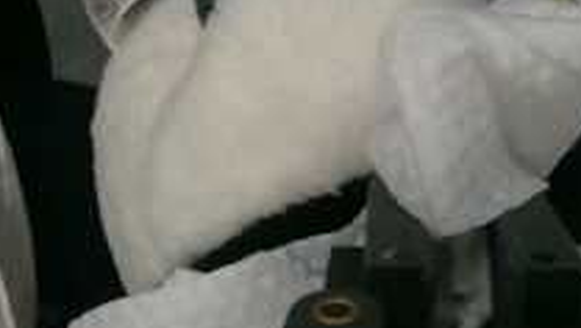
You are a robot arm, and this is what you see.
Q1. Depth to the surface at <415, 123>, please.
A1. 8.0 centimeters

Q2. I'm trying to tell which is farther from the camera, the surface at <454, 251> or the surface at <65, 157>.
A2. the surface at <65, 157>

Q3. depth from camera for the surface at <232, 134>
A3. 10.2 centimeters

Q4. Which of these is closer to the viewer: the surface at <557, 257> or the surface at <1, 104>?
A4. the surface at <557, 257>

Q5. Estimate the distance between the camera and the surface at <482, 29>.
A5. 7.8 centimeters

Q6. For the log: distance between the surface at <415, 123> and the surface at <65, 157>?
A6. 33.3 centimeters

